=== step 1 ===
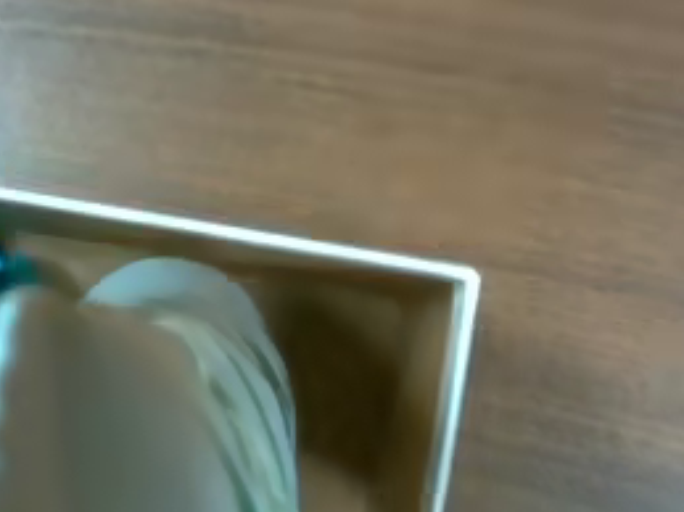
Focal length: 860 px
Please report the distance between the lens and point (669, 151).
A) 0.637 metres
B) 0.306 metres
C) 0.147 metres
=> B
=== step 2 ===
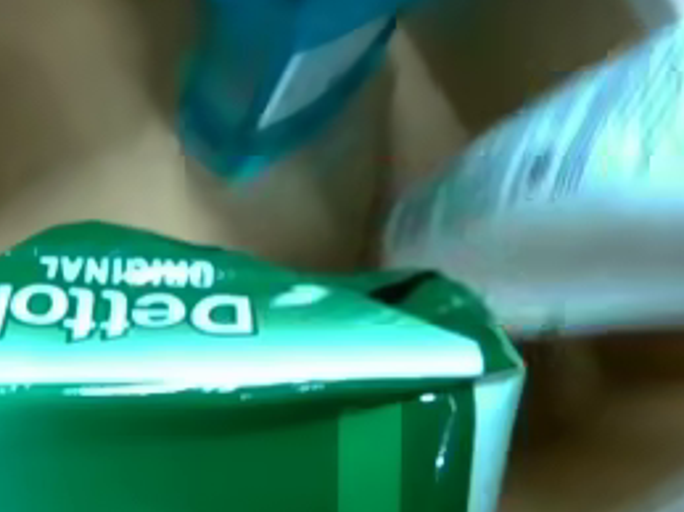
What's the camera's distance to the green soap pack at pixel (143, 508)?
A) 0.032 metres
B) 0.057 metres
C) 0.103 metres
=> B
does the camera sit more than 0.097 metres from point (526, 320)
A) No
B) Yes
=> B
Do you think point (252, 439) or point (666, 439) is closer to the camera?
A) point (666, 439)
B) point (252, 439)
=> B
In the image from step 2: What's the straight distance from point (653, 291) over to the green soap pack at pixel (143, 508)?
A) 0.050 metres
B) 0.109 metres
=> B
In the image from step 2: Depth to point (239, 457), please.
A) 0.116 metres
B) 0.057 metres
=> B
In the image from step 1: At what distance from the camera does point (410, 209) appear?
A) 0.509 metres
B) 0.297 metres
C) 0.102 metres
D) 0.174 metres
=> B
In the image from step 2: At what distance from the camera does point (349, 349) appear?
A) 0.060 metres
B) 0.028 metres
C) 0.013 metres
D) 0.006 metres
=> A
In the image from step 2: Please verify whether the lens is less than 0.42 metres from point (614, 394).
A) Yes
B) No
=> A
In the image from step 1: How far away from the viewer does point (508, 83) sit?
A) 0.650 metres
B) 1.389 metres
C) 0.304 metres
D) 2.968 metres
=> C
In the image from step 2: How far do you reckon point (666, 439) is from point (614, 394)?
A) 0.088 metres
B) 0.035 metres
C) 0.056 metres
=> C
